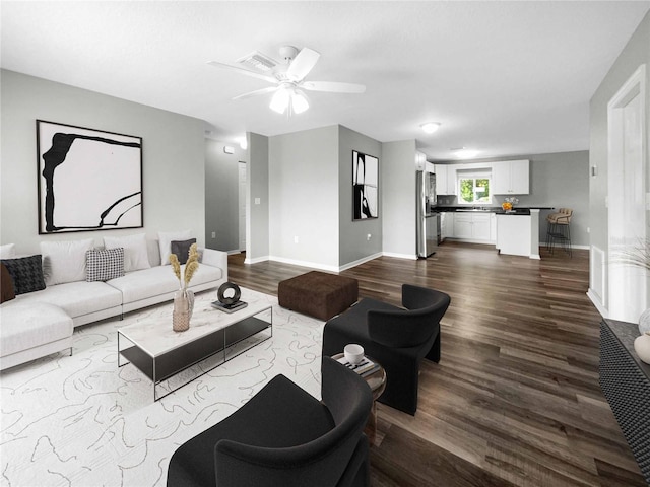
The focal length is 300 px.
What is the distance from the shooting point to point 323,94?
157 inches

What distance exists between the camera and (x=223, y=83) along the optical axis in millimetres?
3576

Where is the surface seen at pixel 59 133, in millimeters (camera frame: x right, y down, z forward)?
(-3049, -1265, 3449)

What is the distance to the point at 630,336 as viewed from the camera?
1.75m

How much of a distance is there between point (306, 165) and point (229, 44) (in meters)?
3.23

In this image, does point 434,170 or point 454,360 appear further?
point 434,170

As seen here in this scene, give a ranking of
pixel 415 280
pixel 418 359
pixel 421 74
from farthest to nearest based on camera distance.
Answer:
pixel 415 280 > pixel 421 74 > pixel 418 359

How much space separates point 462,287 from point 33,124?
5748 mm

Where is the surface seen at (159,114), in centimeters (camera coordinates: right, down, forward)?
(-241, -189, 438)

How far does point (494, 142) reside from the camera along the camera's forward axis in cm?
701

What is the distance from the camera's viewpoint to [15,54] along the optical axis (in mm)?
2846

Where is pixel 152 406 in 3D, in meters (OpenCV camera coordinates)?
(-1.09, 1.03, 1.90)

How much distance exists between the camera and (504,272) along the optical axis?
5.45 meters

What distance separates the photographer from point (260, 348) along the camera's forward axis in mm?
2643

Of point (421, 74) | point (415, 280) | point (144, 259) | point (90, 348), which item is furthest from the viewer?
point (415, 280)

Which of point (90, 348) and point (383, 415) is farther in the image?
point (90, 348)

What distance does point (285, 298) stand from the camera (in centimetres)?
352

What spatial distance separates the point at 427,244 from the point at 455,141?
2.44 meters

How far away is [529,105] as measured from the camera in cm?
440

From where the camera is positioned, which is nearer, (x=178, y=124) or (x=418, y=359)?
(x=418, y=359)

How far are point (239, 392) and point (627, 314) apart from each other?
354 cm

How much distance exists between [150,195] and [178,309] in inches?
111

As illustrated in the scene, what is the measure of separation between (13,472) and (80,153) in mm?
3408
